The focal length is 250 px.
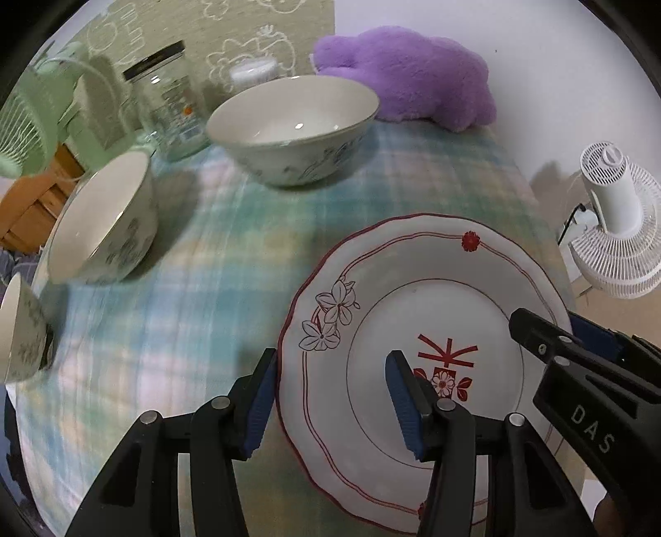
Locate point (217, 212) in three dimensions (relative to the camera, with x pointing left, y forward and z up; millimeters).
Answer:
(95, 188, 62)

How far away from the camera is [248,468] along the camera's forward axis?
113 millimetres

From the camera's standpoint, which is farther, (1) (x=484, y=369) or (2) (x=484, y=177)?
(2) (x=484, y=177)

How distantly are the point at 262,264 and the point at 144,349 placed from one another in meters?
0.11

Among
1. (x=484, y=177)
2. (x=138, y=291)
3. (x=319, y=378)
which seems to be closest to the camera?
(x=319, y=378)

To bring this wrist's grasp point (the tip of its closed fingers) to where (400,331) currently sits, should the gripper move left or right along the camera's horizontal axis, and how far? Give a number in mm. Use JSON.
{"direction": "right", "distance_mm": 37}

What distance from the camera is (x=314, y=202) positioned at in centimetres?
18.7

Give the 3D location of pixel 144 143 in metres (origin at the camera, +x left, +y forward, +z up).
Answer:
(0.254, 0.230, 0.195)

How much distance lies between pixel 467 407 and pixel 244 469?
13.3 centimetres

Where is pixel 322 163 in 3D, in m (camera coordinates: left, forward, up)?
(0.007, 0.146, 0.078)

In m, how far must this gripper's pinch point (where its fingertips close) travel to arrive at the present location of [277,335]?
0.04

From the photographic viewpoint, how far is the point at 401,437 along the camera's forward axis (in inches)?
4.44

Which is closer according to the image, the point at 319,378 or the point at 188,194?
the point at 319,378

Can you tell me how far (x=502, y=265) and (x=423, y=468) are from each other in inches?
4.83

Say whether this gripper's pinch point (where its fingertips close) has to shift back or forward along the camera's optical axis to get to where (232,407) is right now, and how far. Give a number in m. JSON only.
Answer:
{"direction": "back", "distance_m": 0.058}

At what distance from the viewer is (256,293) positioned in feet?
0.52

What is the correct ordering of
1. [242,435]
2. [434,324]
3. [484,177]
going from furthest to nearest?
[484,177]
[434,324]
[242,435]

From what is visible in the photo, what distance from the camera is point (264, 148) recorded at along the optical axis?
12.1 cm

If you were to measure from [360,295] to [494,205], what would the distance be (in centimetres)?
16.1

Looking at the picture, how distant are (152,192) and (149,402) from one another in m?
0.15

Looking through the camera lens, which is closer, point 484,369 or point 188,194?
point 484,369

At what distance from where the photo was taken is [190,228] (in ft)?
0.60

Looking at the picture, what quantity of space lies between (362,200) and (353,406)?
0.14m

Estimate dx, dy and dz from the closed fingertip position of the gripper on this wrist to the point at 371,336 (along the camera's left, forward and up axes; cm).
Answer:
(-2.0, 0.1, 0.9)

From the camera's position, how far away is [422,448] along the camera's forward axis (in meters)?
0.06

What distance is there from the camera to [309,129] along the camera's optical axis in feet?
0.60

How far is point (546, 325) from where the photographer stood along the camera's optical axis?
90 millimetres
